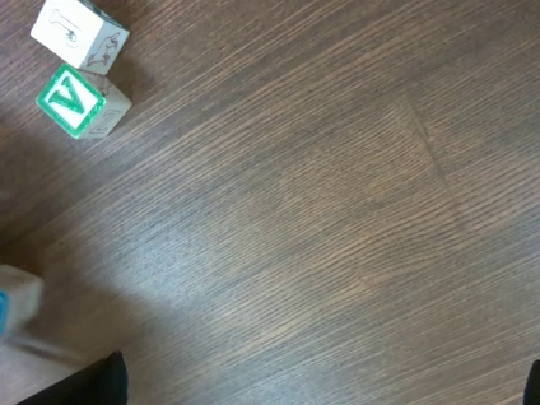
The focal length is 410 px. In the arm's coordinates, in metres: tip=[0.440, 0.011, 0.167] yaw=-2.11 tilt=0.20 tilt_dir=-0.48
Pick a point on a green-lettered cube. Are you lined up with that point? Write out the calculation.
Green-lettered cube: at (82, 101)
Where the gripper would land: (330, 221)
Error right in the image ≈ -0.136 m
Error up in the image ≈ 0.071 m
Image right, in the arm's axes = (cos(yaw), sin(yaw)) = (cos(-2.11), sin(-2.11)) = (-0.513, -0.858)
Image up, in the arm's axes = (-sin(yaw), cos(yaw)) = (0.858, -0.513)
Move = error right × image right + error up × image up = -0.136 × (-0.513, -0.858) + 0.071 × (0.858, -0.513) = (0.131, 0.080) m
Goal = tip + move = (0.440, 0.011) + (0.131, 0.080) = (0.571, 0.091) m
Length of the move = √(0.131² + 0.080²) = 0.153 m
Lined up (within 0.02 m)? 0.153 ≥ 0.02, so no
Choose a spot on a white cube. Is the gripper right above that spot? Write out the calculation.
White cube: at (77, 29)
Where the gripper would land: (330, 221)
Error right in the image ≈ -0.134 m
Error up in the image ≈ 0.106 m
Image right, in the arm's axes = (cos(yaw), sin(yaw)) = (cos(-2.11), sin(-2.11)) = (-0.513, -0.858)
Image up, in the arm's axes = (-sin(yaw), cos(yaw)) = (0.858, -0.513)
Move = error right × image right + error up × image up = -0.134 × (-0.513, -0.858) + 0.106 × (0.858, -0.513) = (0.160, 0.061) m
Goal = tip + move = (0.440, 0.011) + (0.160, 0.061) = (0.600, 0.072) m
Length of the move = √(0.160² + 0.061²) = 0.171 m
Lined up (within 0.02 m)? 0.171 ≥ 0.02, so no
